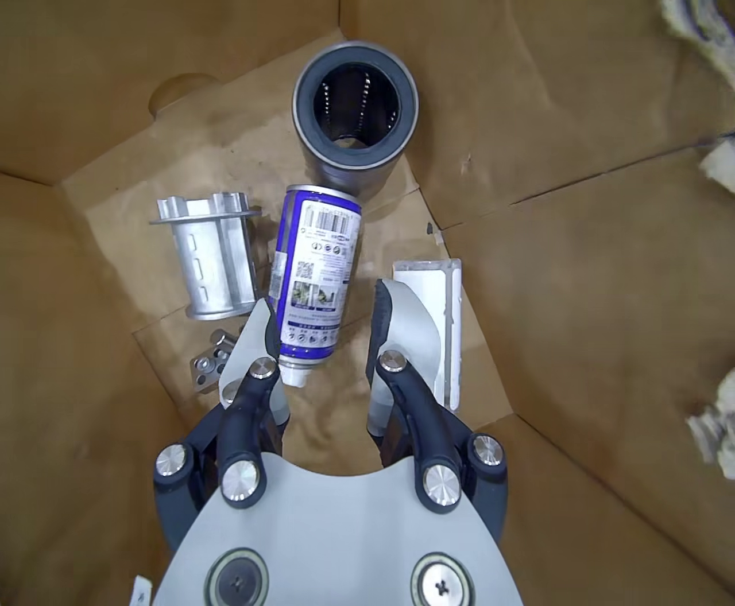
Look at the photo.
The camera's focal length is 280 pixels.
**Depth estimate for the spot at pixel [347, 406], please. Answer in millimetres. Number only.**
192

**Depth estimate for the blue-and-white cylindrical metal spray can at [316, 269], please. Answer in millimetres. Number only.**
142

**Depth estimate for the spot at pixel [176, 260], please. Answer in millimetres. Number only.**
183

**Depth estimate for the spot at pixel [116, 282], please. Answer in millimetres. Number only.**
184

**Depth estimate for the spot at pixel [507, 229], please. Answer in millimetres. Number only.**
112

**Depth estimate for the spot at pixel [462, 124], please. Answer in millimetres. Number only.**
108

